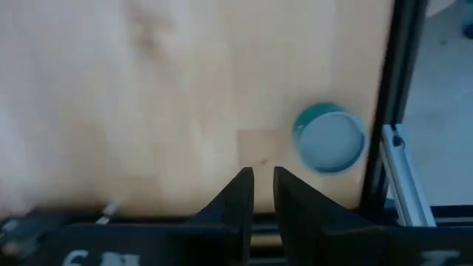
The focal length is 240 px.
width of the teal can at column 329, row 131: 2.8 inches
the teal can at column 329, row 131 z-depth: 8.8 inches
